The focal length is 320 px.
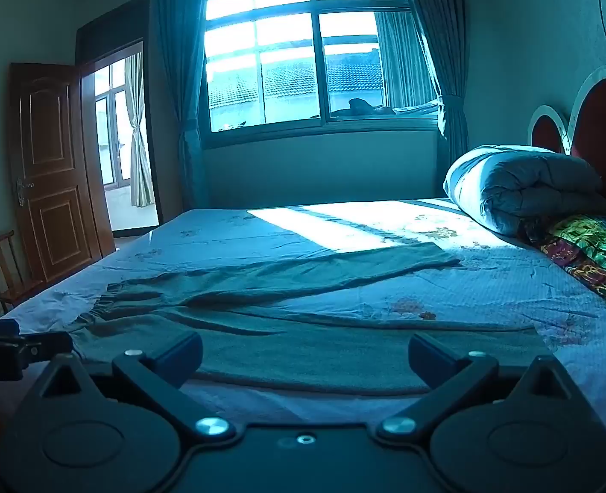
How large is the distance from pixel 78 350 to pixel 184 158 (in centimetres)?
161.5

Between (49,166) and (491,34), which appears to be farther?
(49,166)

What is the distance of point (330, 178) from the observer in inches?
75.00

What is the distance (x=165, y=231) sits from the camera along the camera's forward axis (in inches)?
49.76

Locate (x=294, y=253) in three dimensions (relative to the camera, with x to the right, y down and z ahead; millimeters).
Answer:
(-21, 19, 840)

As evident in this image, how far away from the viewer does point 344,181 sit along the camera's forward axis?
6.235ft

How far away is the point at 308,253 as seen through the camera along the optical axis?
2.729 ft

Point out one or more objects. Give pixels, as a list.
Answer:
- chair (3, 265)

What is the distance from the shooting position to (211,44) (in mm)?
1898

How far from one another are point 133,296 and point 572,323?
0.872 meters

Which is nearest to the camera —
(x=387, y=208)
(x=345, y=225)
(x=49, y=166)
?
(x=345, y=225)

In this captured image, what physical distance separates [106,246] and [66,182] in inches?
27.19

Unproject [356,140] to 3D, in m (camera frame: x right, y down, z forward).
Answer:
(0.324, -0.649, 1.849)

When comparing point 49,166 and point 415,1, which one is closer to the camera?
point 415,1

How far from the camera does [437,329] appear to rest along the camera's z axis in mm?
441

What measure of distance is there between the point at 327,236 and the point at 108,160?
3.951 meters

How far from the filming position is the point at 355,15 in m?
1.752

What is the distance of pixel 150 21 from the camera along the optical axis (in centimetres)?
166.7
